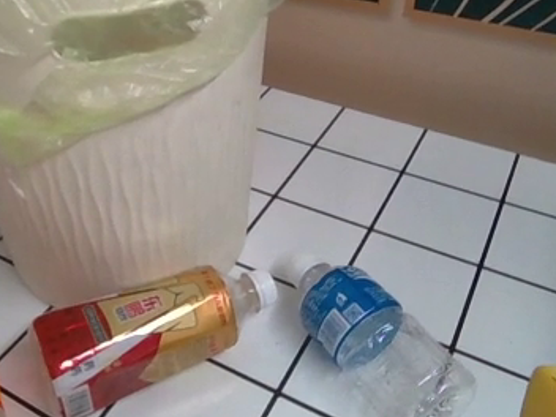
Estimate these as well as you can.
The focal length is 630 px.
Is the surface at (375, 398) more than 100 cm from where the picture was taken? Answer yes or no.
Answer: No
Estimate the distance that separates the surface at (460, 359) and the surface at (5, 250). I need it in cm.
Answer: 40.0 cm
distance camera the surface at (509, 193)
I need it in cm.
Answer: 65.3 cm
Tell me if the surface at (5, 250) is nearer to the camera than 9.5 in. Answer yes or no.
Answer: No
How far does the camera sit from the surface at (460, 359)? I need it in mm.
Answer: 498 mm
